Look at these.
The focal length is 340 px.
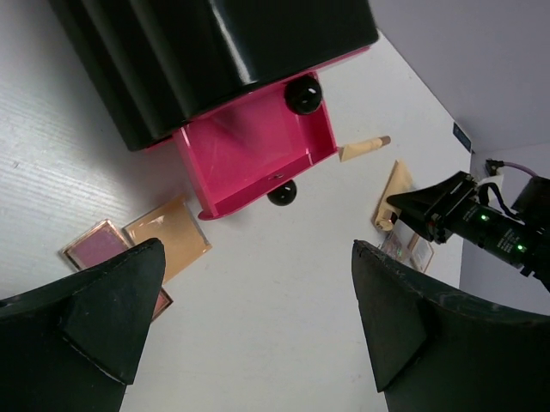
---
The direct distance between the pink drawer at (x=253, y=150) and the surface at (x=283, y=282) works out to 19.5 centimetres.
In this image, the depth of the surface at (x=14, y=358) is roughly 6.3 centimetres.
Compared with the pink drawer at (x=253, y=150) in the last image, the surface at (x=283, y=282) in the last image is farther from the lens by 11.8 centimetres.
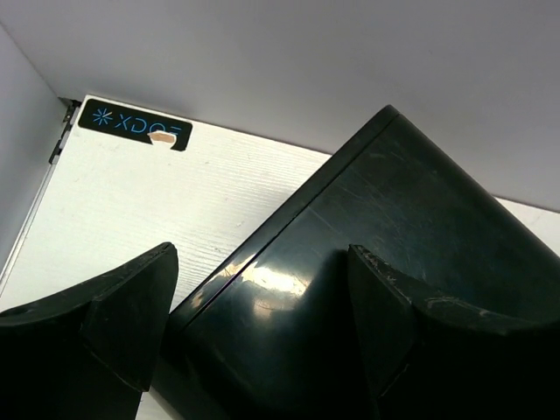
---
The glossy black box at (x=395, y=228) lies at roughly 15.6 centimetres from the camera.
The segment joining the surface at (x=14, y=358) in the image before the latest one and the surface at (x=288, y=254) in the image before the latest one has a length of 39.2 centimetres.
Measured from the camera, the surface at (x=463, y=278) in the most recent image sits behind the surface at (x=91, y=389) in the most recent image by 7.5 centimetres.
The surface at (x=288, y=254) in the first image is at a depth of 44.7 centimetres.
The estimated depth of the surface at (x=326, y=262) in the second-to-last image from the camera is 49.3 centimetres.
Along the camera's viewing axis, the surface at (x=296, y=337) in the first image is 44.9 centimetres out.
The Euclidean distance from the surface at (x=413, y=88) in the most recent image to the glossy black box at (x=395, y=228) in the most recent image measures 15.7 centimetres.
